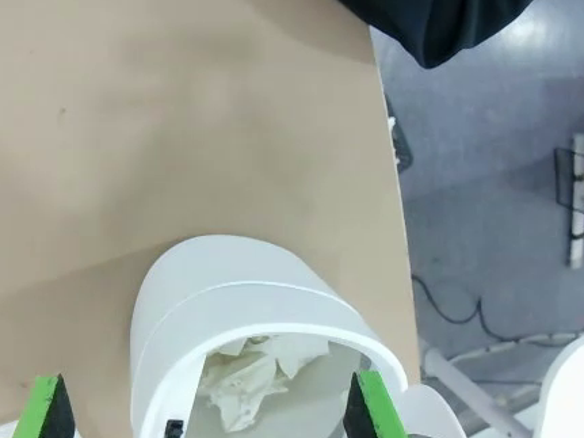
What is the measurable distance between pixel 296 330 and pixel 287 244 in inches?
5.52

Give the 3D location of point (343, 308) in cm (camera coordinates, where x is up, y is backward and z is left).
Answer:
(-4.4, -24.1, -2.6)

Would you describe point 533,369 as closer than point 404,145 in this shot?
No

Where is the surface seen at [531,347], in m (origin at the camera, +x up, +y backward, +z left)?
(-0.487, -1.767, -0.968)

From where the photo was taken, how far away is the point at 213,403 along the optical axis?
1.048ft

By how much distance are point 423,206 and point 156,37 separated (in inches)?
48.64

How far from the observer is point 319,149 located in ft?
1.07

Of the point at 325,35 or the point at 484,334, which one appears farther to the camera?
the point at 484,334

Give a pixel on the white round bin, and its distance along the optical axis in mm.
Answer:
(226, 305), 213 mm

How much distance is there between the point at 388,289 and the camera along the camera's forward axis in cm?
37.1

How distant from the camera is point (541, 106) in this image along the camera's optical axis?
4.845 feet

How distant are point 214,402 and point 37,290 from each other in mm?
141

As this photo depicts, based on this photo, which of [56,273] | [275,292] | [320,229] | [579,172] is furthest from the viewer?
[579,172]

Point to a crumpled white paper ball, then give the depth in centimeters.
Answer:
(249,384), 30.6 centimeters

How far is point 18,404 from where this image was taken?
302 mm

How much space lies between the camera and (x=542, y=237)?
1.62 m

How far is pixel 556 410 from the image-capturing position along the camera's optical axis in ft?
1.70

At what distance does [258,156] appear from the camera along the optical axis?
0.31 meters

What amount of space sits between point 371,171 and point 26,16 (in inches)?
9.73
